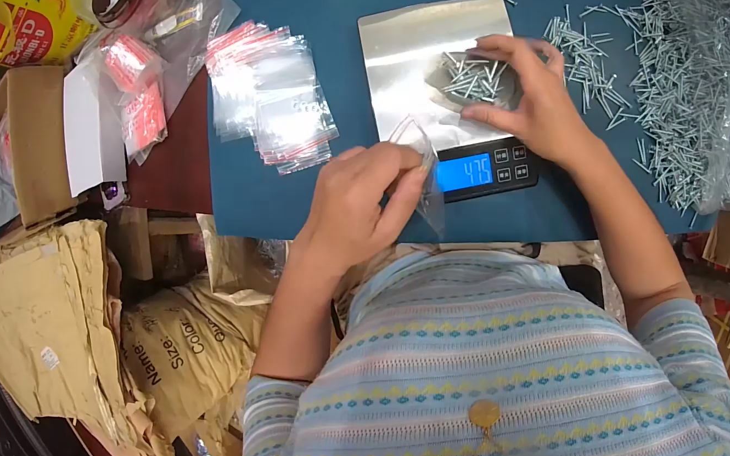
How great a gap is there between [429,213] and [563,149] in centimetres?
13.2

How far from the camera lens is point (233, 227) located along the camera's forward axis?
0.66 m

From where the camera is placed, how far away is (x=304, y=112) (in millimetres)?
368

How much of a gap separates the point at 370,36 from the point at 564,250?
35.8 cm

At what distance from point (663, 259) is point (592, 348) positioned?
0.535 feet

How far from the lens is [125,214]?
601 millimetres

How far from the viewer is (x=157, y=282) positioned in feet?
2.84

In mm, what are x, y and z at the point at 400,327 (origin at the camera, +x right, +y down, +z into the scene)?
(23, 69, 227)

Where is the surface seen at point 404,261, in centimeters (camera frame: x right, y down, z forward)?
(4.6, 4.0, 39.5)

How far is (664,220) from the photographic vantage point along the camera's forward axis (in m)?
0.32

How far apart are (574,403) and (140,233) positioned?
0.77 meters

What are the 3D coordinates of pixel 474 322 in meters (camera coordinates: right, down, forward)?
(0.073, 0.067, 0.219)

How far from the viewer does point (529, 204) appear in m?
0.35

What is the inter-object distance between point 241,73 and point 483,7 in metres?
0.29

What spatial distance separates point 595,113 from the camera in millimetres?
307

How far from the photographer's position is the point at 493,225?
371 millimetres

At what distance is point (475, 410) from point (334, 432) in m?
0.09

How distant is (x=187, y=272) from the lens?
1.00 meters
